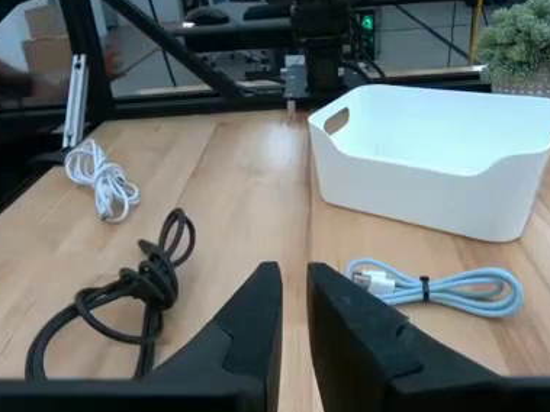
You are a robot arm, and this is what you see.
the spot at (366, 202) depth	43.0 cm
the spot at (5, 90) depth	81.2 cm
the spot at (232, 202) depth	47.9 cm
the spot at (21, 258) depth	41.3 cm
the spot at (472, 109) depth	45.2 cm
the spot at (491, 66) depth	60.8 cm
